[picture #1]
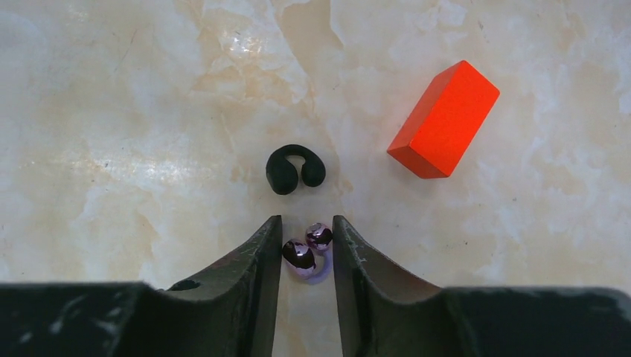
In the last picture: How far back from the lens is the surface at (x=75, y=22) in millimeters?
It's about 136 mm away.
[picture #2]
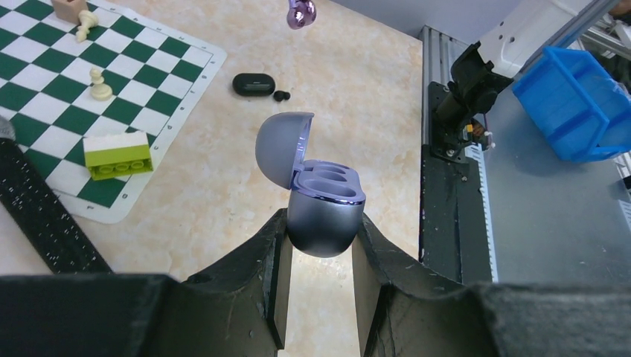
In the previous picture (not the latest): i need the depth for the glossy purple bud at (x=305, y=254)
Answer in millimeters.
It's 141 mm away.
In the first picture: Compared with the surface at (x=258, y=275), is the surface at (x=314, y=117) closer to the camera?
No
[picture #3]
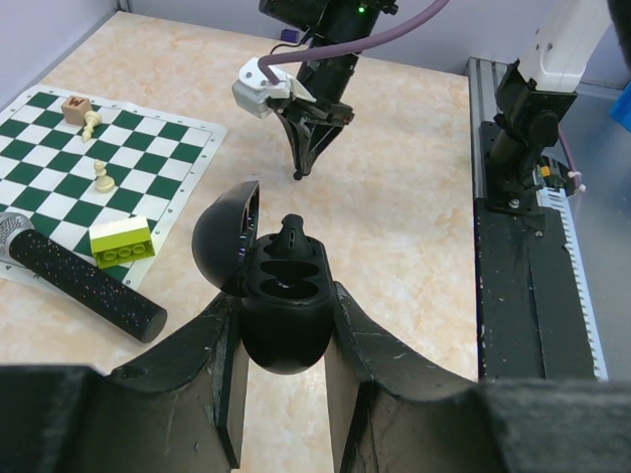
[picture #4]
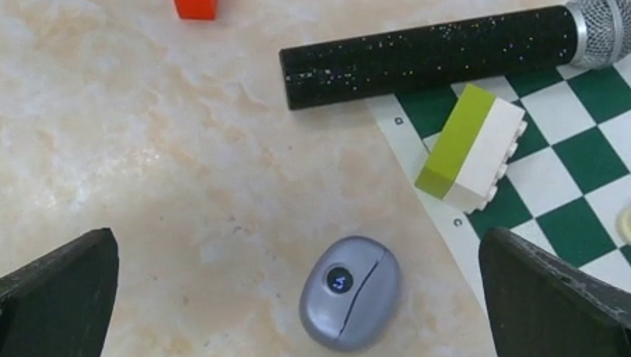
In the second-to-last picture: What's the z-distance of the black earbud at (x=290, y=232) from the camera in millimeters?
The camera is 133 mm from the black earbud at (x=290, y=232).
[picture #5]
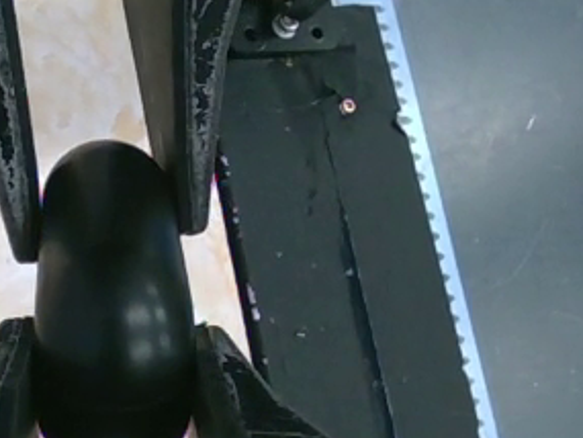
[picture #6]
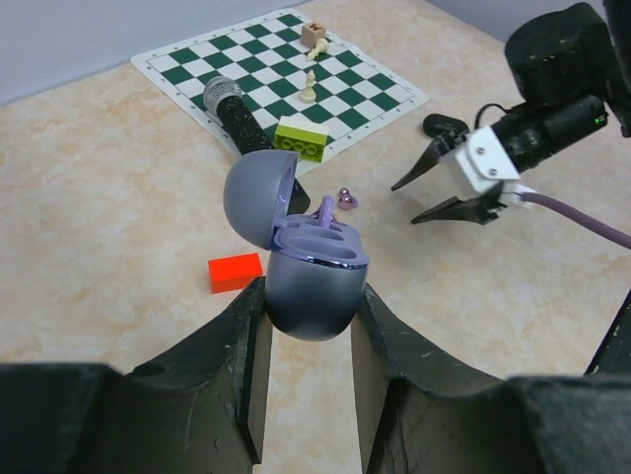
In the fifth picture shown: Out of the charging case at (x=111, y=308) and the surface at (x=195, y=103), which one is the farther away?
The farther one is the surface at (x=195, y=103).
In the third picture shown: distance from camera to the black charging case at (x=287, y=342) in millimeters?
Roughly 103 mm from the viewpoint.
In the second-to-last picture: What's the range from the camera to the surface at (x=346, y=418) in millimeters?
Its depth is about 437 mm.
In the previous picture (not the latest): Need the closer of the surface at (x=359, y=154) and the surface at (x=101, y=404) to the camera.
Looks like the surface at (x=101, y=404).
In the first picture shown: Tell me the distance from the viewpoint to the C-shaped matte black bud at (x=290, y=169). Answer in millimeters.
I'd estimate 147 mm.
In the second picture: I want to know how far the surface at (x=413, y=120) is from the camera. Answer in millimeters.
607 mm, roughly.
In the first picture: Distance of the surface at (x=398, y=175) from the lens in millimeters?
Maybe 166 mm.
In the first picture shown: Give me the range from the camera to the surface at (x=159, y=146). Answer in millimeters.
The depth is 143 mm.
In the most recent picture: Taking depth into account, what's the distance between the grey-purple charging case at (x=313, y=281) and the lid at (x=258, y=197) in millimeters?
Estimated: 25 mm.
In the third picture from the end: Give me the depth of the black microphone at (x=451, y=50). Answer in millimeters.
That's 370 mm.
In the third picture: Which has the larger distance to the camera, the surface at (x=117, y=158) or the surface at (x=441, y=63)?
That's the surface at (x=441, y=63).
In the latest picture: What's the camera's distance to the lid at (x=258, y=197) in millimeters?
108 mm.
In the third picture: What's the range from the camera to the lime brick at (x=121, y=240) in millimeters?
467 mm from the camera.
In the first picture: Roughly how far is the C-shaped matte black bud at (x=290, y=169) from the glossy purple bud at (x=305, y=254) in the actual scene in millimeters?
Straight line: 38 mm.
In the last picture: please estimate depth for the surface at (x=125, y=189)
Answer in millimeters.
Looks like 483 mm.
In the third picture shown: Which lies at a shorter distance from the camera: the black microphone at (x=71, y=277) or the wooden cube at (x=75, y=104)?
It's the black microphone.
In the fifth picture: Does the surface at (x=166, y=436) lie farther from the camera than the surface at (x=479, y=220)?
No
